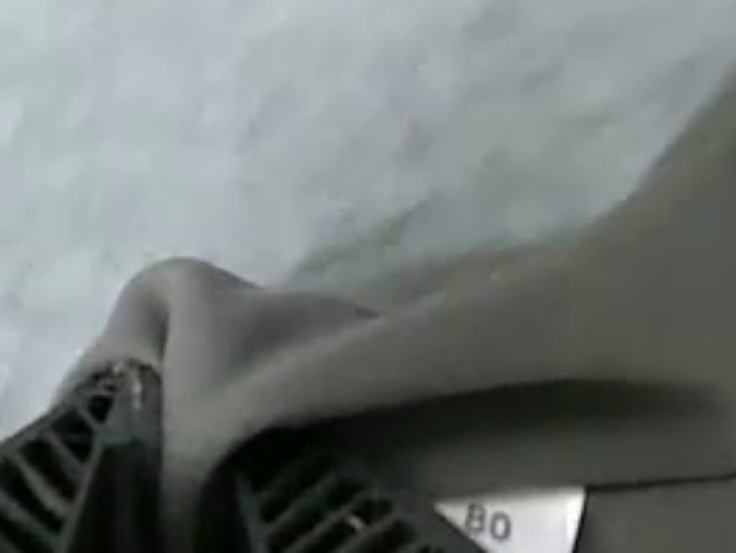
So how far away from us is point (x=26, y=297) in this picture (cm)?
About 34.2 cm
Please tell me the depth of point (x=494, y=165) as seen from the camera. Report lengths in cm.
About 35.6 cm
Taking 80 cm as the threshold, is point (x=18, y=221) beyond it from the camera?
Nope
I want to know how far point (x=29, y=156) is from the camera. Report lengths in cm.
About 35.3 cm
